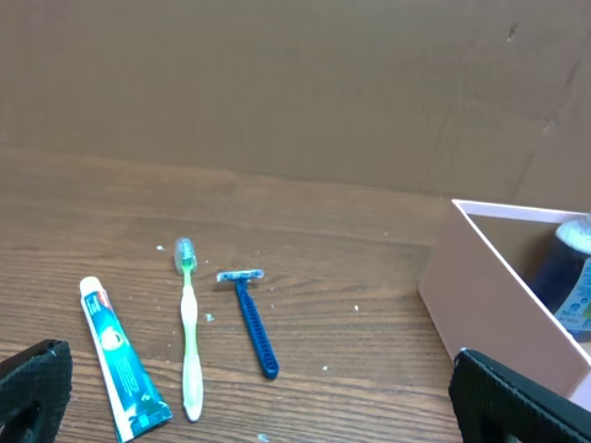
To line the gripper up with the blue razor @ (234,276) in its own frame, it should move 22 millimetres to the left and 136 millimetres down.
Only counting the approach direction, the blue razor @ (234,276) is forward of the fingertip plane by 241 millimetres.
